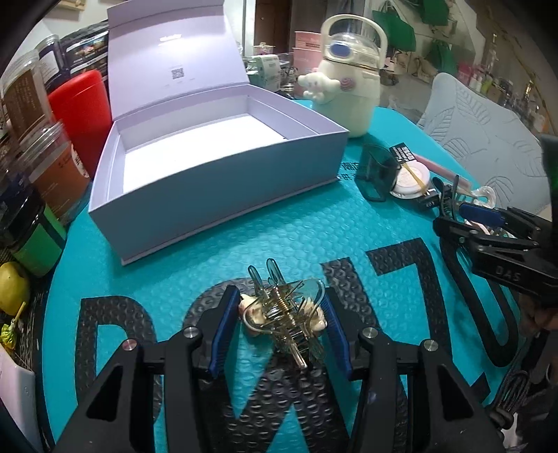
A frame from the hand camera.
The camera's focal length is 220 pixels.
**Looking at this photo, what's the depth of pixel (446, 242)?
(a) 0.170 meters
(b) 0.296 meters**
(a)

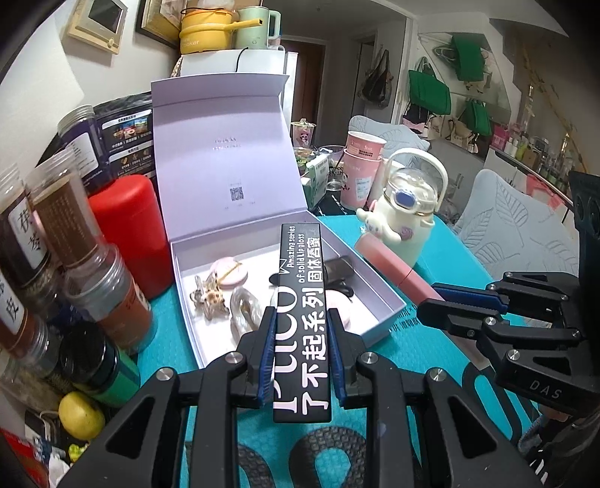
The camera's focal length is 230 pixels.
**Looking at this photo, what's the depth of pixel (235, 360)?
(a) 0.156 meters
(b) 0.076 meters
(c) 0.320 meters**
(b)

